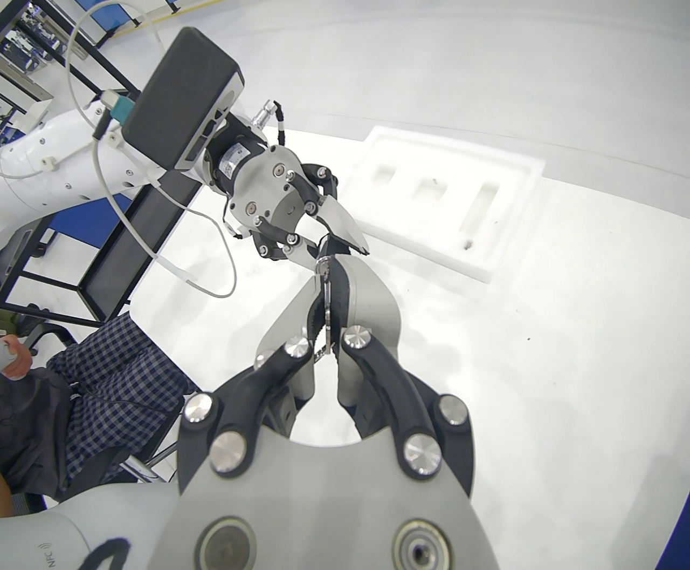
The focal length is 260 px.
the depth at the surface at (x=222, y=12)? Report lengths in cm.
Roughly 289.2 centimeters.
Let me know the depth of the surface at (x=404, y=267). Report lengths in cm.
Roughly 42.6 centimeters.
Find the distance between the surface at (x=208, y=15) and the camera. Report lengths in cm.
Roughly 304.1 centimeters.
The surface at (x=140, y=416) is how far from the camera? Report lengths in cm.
Roughly 60.6 centimeters.
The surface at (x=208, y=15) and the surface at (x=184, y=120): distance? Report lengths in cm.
Roughly 457.4 centimeters.
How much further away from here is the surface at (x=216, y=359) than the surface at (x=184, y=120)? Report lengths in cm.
Roughly 35.5 centimeters.
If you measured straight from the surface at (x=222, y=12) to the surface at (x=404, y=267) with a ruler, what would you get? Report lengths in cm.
Roughly 425.0 centimeters.
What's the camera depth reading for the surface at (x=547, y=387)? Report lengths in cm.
Roughly 30.7 centimeters.
